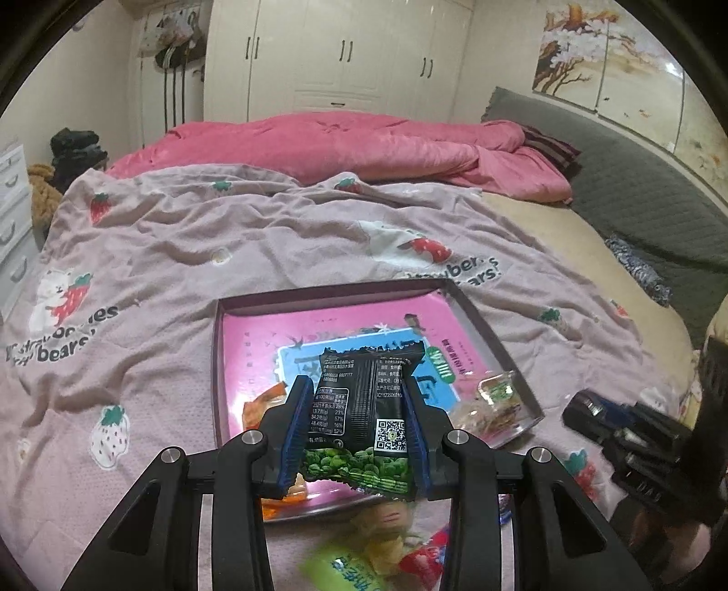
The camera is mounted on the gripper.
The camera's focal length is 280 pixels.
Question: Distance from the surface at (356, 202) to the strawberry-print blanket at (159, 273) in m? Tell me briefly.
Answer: Around 0.362 m.

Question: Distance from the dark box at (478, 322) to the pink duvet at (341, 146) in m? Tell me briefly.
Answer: Around 0.578 m.

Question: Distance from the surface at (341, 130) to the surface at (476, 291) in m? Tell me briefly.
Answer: Around 0.669 m.

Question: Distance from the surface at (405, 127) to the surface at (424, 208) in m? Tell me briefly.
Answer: Around 0.968 m.

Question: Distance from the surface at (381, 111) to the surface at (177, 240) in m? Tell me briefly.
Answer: Around 2.591 m.

